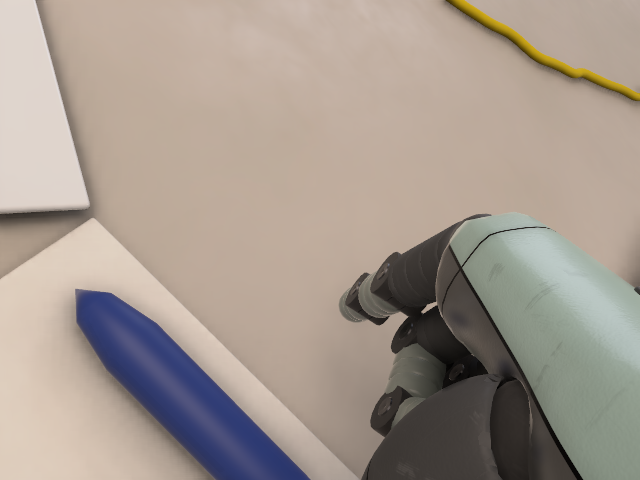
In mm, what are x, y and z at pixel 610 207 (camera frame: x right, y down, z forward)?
(269, -30, 527)

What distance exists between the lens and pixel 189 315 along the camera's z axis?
240 mm

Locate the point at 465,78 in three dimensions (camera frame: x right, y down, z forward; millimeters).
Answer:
(125, -139, 489)

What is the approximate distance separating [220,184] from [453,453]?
0.216 m

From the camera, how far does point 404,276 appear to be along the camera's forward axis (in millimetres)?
167

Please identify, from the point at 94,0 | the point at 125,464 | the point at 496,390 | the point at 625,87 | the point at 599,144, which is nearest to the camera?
the point at 496,390

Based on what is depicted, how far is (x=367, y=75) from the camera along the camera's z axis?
40.7cm

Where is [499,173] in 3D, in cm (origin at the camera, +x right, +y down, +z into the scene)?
(14.0, -5.2, 44.4)

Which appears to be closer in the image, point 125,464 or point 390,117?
point 125,464

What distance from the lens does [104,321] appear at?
0.203 metres

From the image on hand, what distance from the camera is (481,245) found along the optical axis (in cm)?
12.4

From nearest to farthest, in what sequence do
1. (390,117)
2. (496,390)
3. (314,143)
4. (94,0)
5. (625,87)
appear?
(496,390) < (94,0) < (314,143) < (390,117) < (625,87)

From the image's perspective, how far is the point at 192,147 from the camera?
0.288 meters

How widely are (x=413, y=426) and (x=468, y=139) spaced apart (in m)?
0.372

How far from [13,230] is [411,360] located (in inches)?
6.24

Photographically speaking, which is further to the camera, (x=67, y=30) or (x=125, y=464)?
(x=67, y=30)

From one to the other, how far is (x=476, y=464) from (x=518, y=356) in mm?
19

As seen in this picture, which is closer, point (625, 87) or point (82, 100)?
point (82, 100)

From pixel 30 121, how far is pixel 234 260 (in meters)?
0.104

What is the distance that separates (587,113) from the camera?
60.6cm

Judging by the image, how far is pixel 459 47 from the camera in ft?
1.675

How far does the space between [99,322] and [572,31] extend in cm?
70.2

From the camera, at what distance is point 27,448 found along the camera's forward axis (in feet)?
0.611
